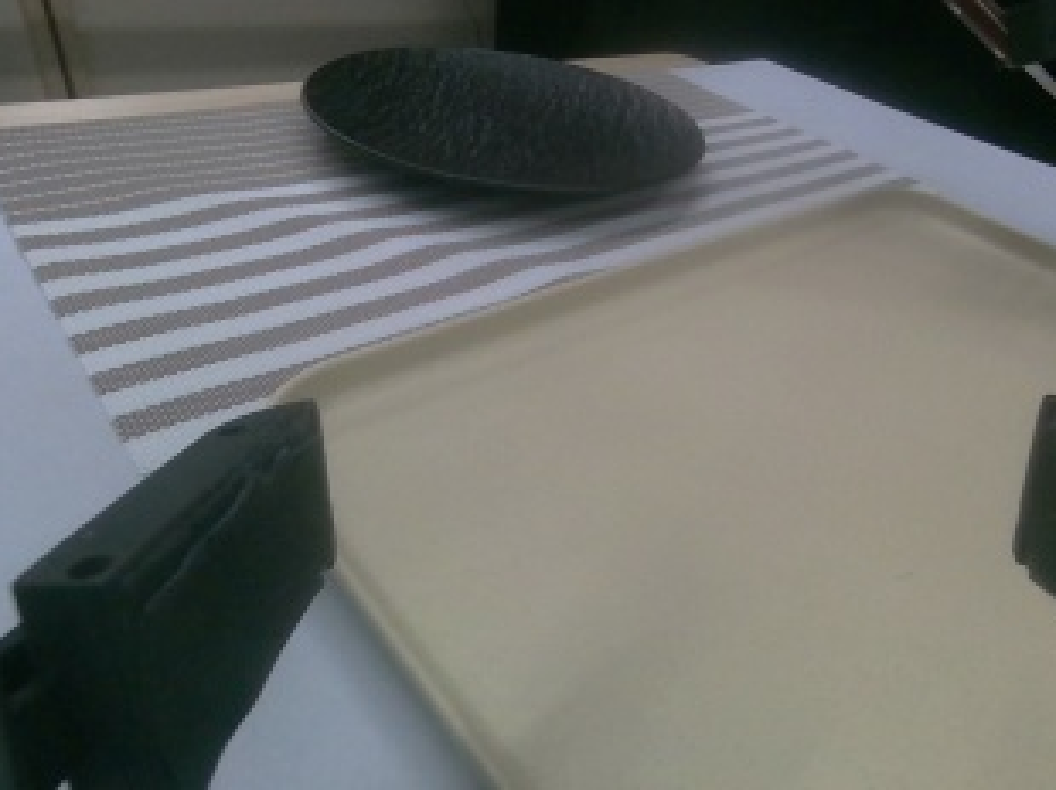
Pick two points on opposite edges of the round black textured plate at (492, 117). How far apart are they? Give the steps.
Real span ~ 20.4 cm
Edges: (303, 89), (704, 151)
Span in pixels = sqrt((704 - 303)**2 + (151 - 89)**2) = 406 px
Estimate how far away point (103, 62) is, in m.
1.282
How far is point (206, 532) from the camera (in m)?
0.068
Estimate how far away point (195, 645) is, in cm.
6.7
